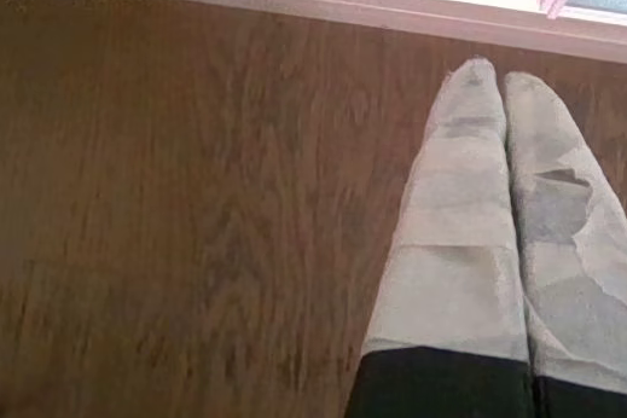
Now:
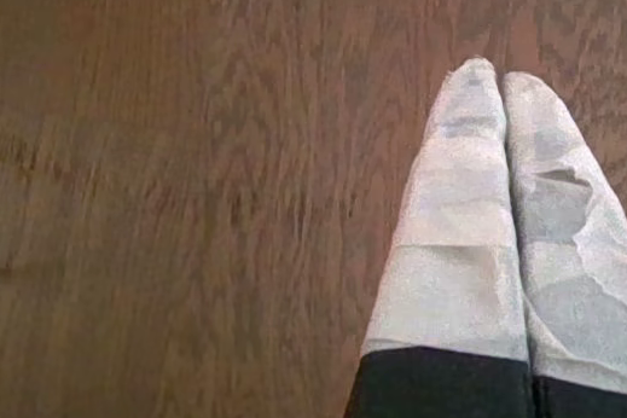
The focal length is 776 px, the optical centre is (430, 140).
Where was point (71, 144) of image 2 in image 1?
[61, 295]
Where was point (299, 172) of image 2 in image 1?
[294, 324]
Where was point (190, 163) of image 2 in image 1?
[183, 315]
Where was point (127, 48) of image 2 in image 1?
[118, 195]
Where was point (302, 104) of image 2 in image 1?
[298, 253]
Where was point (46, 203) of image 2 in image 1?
[35, 356]
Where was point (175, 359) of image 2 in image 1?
out of view
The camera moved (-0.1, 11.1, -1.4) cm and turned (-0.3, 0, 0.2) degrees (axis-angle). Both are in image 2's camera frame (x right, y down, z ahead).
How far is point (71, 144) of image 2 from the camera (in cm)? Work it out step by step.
Match in image 1: (61, 295)
Lens distortion: small
Without the rotation = (61, 295) rotated by (0.3, 0, -0.2) degrees = (62, 292)
Shift in y = 292 − 144 = 148 px
Pixels from centre = 292 − 140 = 152 px
Depth = (focal length × move down − pixels from centre × move ahead) ÷ shift = (776 × 11.1 − 152 × (-1.4)) ÷ 148 = (8613.6 − (-212.8)) ÷ 148 = 8826.4 ÷ 148 = 59.6 cm
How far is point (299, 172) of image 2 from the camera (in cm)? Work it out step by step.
Match in image 1: (294, 324)
Lens distortion: small
Without the rotation = (294, 324) rotated by (0.3, 0, -0.2) degrees = (295, 320)
Shift in y = 320 − 172 = 148 px
Pixels from centre = 320 − 140 = 180 px
Depth = (focal length × move down − pixels from centre × move ahead) ÷ shift = (776 × 11.1 − 180 × (-1.4)) ÷ 148 = (8613.6 − (-252)) ÷ 148 = 8865.6 ÷ 148 = 59.9 cm
